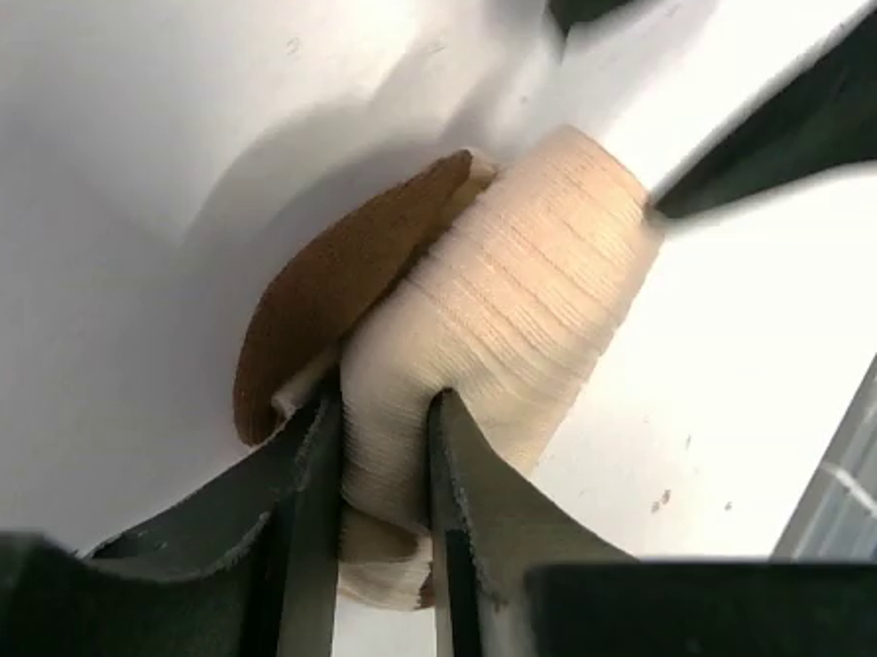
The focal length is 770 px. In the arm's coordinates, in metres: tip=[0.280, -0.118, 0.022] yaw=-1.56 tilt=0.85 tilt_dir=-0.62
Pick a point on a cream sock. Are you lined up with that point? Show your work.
Cream sock: at (514, 303)
Going straight down, the gripper lands at: (341, 374)
Offset right in the picture ≈ 0.012 m
Offset up in the picture ≈ 0.022 m
Picture right, in the arm's axes = (cos(yaw), sin(yaw)) = (cos(-1.56), sin(-1.56)) = (0.011, -1.000)
Picture up, in the arm's axes = (-sin(yaw), cos(yaw)) = (1.000, 0.011)
Move = offset right × picture right + offset up × picture up = 0.012 × (0.011, -1.000) + 0.022 × (1.000, 0.011) = (0.022, -0.012) m
Goal = tip + move = (0.280, -0.118) + (0.022, -0.012) = (0.302, -0.130) m
Length of the move = √(0.022² + (-0.012)²) = 0.025 m
Lined up (within 0.02 m)? 0.025 ≥ 0.02, so no
